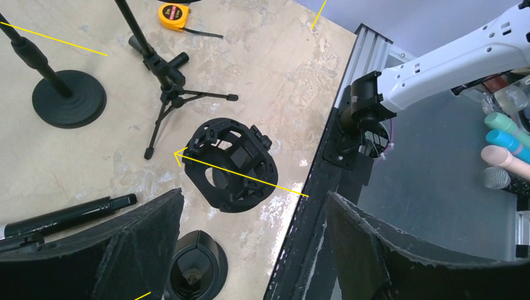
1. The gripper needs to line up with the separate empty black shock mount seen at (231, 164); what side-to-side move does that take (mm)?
36 to the left
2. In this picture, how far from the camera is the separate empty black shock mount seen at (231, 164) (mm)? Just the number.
318
